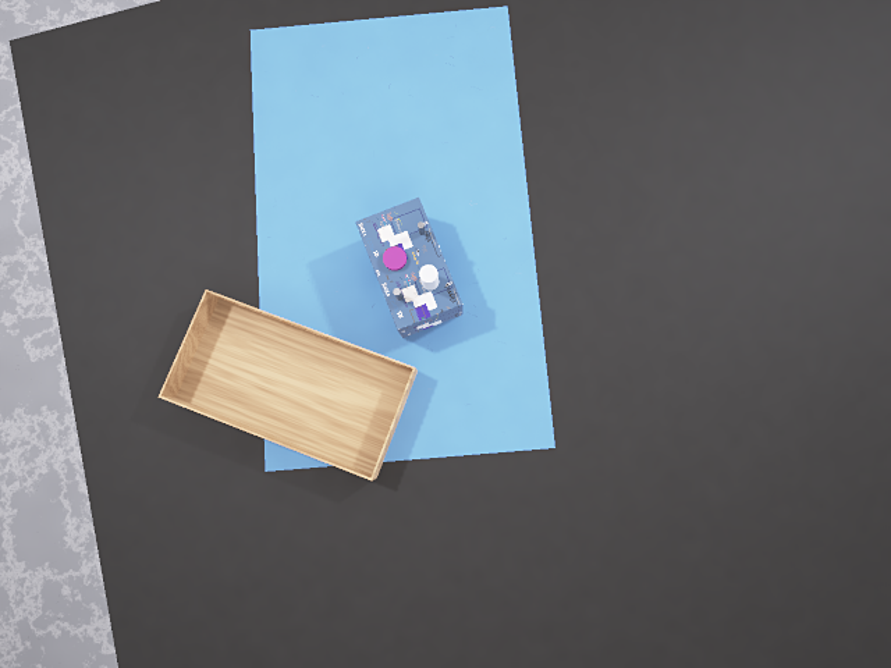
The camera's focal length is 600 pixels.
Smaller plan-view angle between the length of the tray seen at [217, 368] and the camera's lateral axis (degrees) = 21
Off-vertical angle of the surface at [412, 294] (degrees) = 90
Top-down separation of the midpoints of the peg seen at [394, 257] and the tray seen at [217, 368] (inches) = 7
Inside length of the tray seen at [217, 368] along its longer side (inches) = 10
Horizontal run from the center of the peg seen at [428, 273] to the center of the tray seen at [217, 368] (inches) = 7
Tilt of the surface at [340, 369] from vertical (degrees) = 90
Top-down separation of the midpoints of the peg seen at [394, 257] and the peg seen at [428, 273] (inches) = 2
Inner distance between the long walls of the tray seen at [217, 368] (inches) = 5
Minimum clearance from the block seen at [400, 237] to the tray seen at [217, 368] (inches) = 1
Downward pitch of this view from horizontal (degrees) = 81
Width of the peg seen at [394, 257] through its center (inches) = 1
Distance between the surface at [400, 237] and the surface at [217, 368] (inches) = 10
